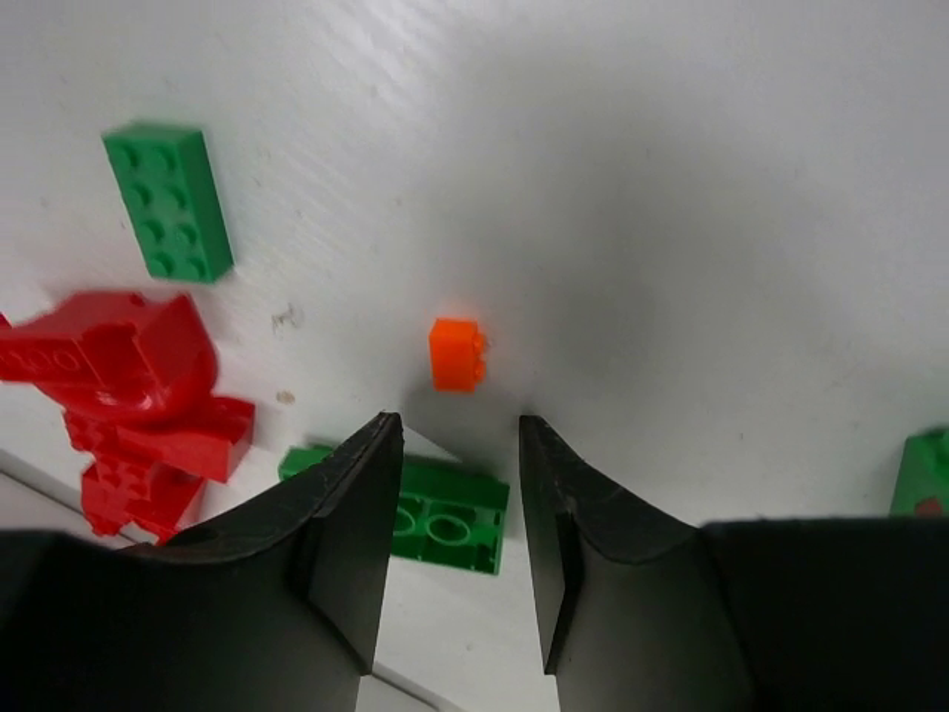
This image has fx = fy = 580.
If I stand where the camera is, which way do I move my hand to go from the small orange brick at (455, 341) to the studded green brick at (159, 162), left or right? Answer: Left
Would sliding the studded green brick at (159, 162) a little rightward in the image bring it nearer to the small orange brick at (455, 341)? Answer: Yes
